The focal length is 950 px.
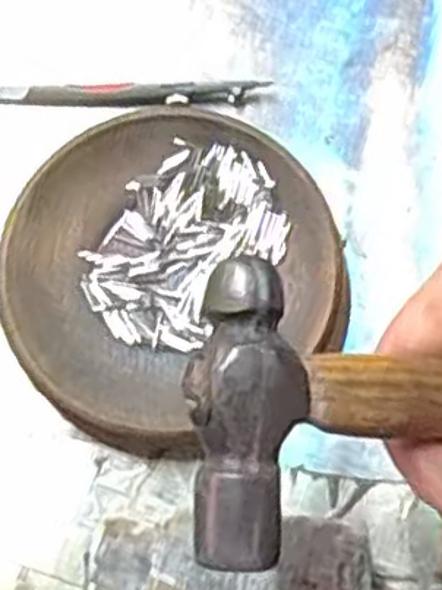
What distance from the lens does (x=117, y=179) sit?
338 millimetres

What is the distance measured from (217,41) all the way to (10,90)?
8.0 centimetres

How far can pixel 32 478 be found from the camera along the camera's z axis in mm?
318

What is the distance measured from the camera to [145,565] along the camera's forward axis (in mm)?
276

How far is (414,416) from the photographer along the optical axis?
0.725ft

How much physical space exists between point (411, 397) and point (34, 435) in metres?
0.147

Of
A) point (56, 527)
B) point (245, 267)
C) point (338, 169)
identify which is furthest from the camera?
point (338, 169)

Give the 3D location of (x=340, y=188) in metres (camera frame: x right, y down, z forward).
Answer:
(0.044, -0.039, 0.346)

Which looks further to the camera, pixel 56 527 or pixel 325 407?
pixel 56 527

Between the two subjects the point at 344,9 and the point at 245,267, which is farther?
the point at 344,9

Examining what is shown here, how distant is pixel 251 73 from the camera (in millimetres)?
358

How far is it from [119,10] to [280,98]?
0.235 feet

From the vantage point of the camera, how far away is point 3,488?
317 millimetres

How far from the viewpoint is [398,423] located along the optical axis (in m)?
0.218

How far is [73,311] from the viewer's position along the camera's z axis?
12.83 inches

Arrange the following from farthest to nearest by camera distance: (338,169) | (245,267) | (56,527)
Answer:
1. (338,169)
2. (56,527)
3. (245,267)

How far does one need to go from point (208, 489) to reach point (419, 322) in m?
0.068

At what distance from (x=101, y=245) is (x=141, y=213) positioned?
0.059 ft

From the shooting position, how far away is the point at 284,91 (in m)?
0.355

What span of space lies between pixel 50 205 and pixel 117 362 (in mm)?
60

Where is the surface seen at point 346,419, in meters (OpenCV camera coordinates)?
(0.028, 0.027, 0.214)

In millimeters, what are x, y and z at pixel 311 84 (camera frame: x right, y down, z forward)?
(34, -81, 356)
